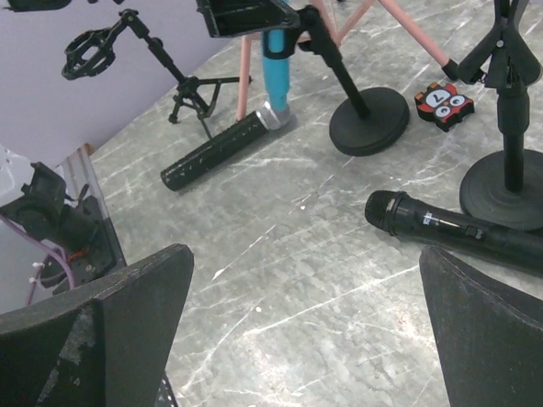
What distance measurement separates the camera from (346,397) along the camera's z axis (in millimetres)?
372

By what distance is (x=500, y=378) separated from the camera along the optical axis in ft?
0.256

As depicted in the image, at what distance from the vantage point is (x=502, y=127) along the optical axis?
1.036 ft

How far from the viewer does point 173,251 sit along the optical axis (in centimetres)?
13.9

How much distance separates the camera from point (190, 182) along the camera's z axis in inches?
26.16

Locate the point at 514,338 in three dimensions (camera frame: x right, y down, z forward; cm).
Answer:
(4.7, 2.6, 7.1)

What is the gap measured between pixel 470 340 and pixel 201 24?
920mm

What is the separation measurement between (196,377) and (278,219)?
0.702 ft

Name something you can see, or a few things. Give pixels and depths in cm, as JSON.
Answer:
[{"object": "small red-and-black tag", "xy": [442, 107], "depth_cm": 48.4}, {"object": "grey marbled table", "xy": [289, 288], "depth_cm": 47.0}, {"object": "orange-ended microphone", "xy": [496, 245], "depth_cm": 34.8}]

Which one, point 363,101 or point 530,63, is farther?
point 363,101

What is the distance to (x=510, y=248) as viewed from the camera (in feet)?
1.117

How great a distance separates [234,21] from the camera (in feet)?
1.272

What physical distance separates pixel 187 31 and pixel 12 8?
1.688ft

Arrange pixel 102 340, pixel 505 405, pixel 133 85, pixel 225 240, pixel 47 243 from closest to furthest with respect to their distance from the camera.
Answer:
pixel 505 405
pixel 102 340
pixel 225 240
pixel 47 243
pixel 133 85

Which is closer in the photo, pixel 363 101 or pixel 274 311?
pixel 274 311

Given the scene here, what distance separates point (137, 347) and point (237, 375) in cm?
36.2

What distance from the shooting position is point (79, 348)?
0.087 m

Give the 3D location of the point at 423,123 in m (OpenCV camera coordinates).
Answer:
(0.201, -0.106, 0.508)
